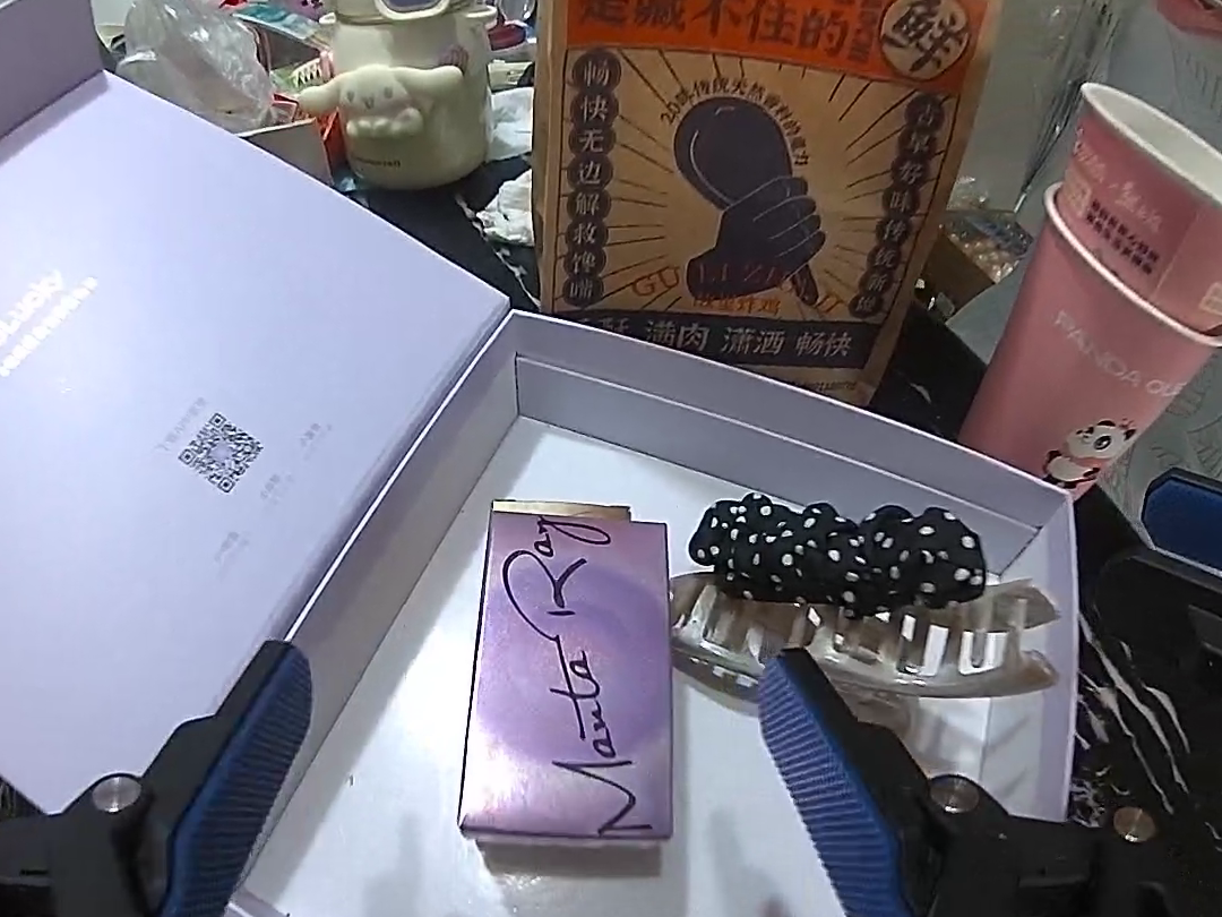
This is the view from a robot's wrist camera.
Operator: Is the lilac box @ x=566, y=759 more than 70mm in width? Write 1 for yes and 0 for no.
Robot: 0
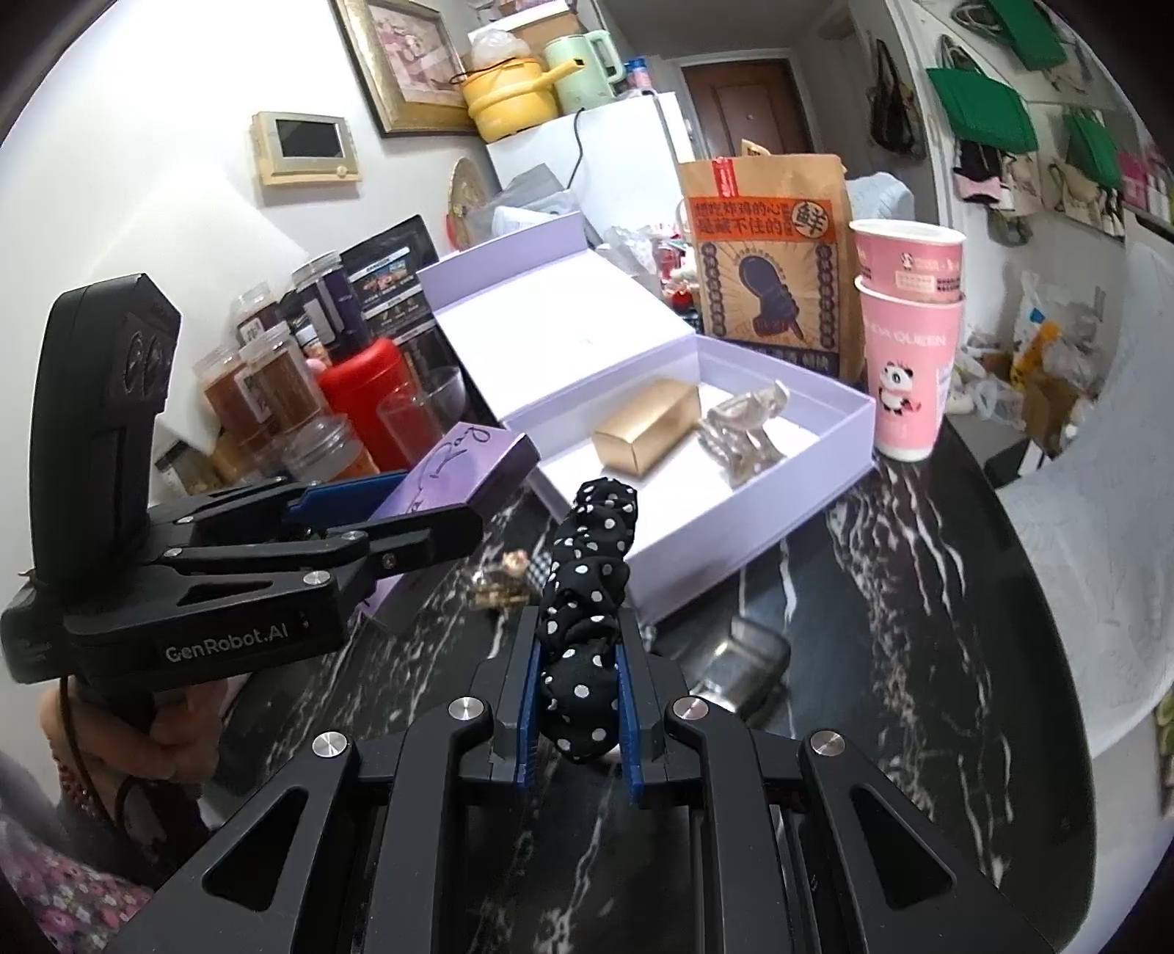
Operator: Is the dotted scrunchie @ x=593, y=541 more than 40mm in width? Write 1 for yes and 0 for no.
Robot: 0
